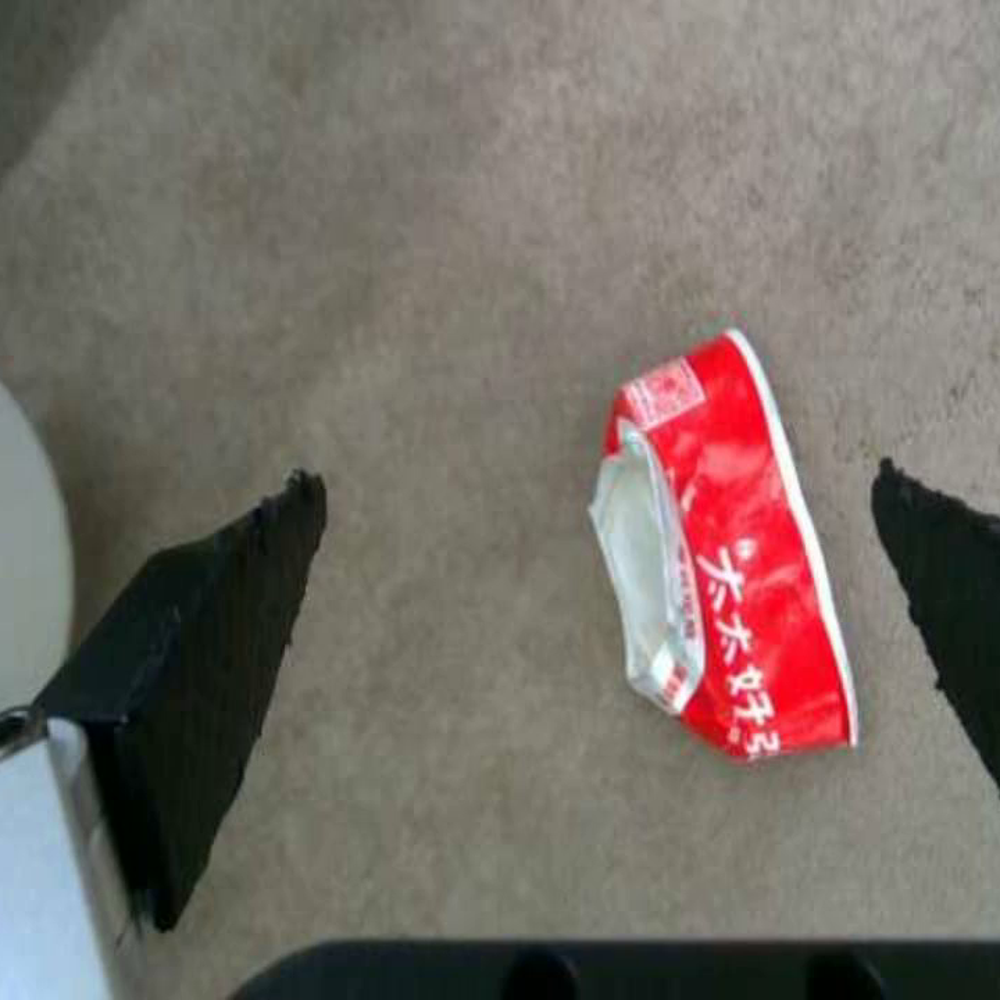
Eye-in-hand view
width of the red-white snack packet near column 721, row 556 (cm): 10.3
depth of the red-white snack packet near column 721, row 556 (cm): 33.3
